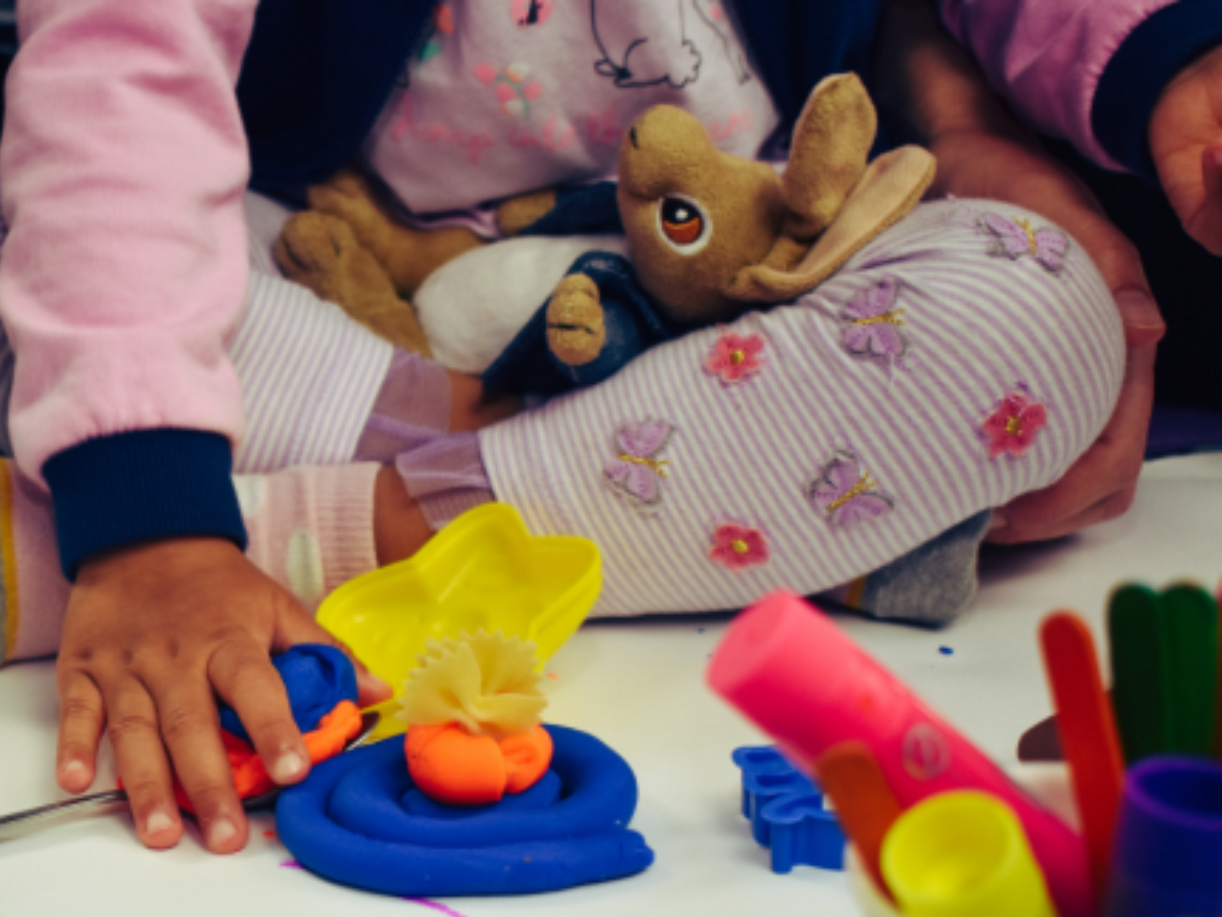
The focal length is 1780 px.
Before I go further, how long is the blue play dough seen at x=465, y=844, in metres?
0.089

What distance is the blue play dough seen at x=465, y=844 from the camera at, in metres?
0.436

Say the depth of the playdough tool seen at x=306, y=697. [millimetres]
486

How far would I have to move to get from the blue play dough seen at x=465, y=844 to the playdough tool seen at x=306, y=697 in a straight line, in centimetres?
7.3

